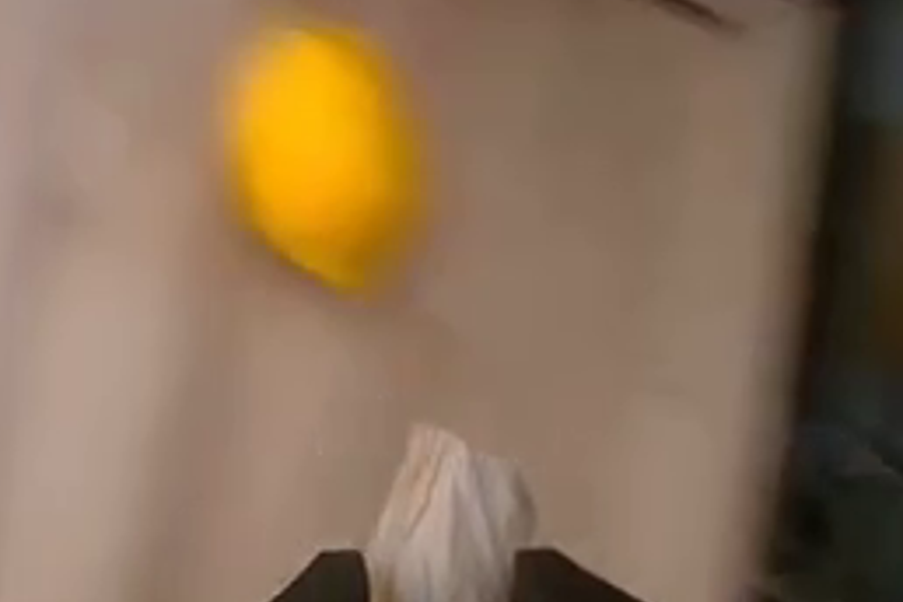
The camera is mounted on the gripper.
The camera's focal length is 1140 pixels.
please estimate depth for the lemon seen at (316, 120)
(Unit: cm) 28.3 cm.
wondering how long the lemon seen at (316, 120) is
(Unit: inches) 2.6 in.
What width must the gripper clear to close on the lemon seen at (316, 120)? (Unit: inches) 1.8 in.
